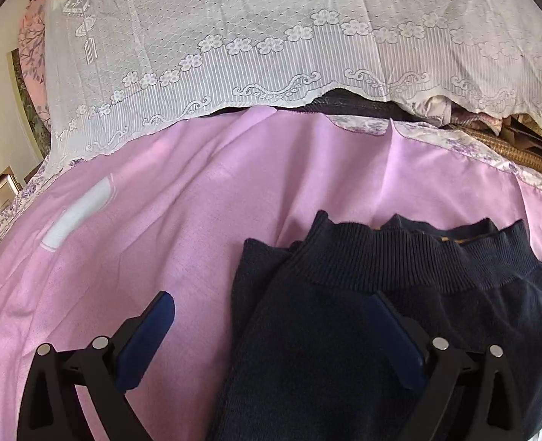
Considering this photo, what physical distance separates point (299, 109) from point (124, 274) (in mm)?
427

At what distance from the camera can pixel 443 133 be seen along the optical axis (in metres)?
0.31

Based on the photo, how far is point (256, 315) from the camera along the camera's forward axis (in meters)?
0.13

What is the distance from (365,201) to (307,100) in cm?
31.1

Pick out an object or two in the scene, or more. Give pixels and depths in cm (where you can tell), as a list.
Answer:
- white lace cover [233,56]
- pink bedsheet [157,215]: 24.0 cm

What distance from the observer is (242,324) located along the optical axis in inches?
5.34

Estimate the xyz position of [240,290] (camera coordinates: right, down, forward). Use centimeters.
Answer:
(-2.1, 4.8, 15.3)

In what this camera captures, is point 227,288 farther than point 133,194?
No

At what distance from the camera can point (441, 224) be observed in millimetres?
202

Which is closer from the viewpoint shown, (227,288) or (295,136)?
(227,288)

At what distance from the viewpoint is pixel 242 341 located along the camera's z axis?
0.398 ft

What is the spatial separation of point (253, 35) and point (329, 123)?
24.5 cm

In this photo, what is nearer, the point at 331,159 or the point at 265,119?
the point at 331,159

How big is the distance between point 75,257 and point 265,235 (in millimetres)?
223

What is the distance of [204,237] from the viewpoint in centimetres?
20.0

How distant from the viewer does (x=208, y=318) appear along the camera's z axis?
144 millimetres

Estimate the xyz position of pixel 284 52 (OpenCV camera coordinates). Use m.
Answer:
(0.027, -0.328, 0.372)

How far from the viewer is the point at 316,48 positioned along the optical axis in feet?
1.18
